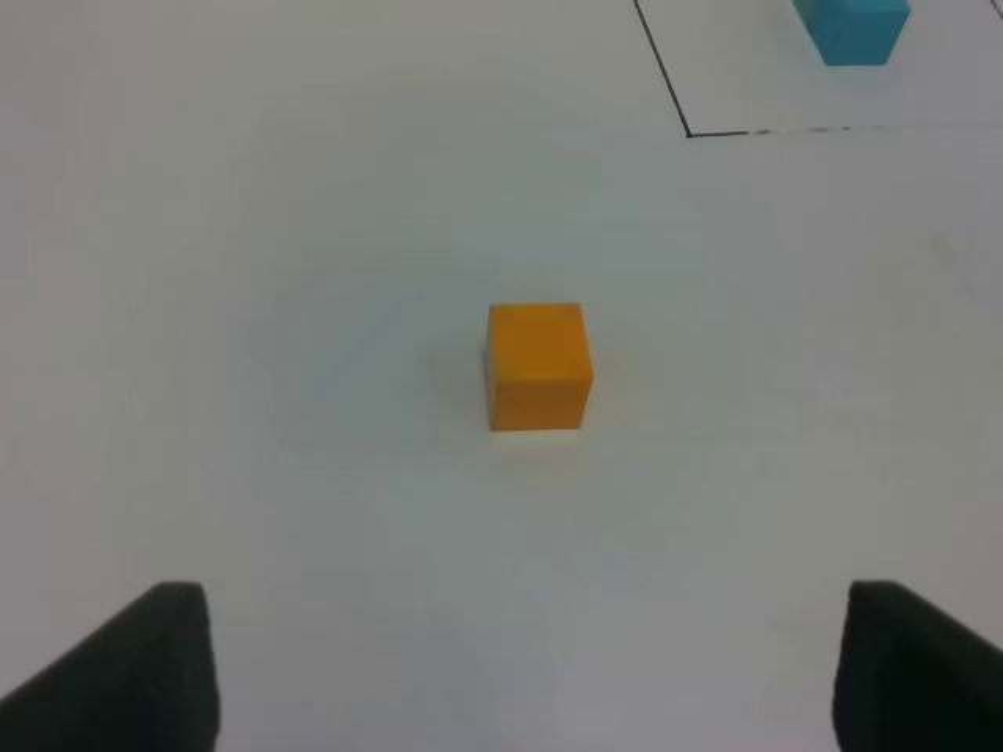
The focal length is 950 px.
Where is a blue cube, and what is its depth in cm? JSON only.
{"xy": [854, 32], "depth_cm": 56.6}
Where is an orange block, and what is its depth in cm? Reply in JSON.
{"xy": [538, 364], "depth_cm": 39.1}
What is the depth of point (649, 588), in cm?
38.3
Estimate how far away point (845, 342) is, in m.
0.462
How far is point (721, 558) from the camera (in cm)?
39.2
